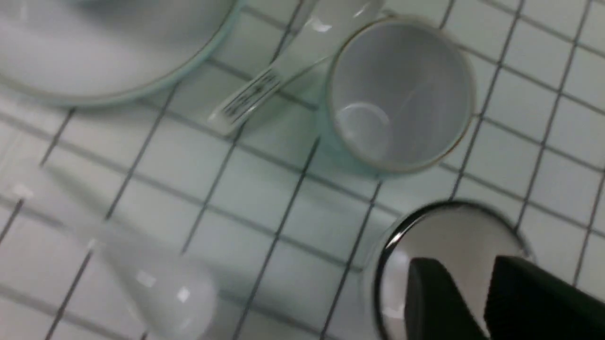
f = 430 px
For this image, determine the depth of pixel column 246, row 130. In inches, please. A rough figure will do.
10 inches from the camera.
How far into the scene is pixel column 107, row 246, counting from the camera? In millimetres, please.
Maybe 241 millimetres.
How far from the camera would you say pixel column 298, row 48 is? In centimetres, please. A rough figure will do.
Estimated at 27 centimetres.
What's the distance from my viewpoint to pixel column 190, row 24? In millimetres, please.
Estimated at 255 millimetres.
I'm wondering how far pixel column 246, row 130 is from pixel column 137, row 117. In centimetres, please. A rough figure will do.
Around 6 centimetres.
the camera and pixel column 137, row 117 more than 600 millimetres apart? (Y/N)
N
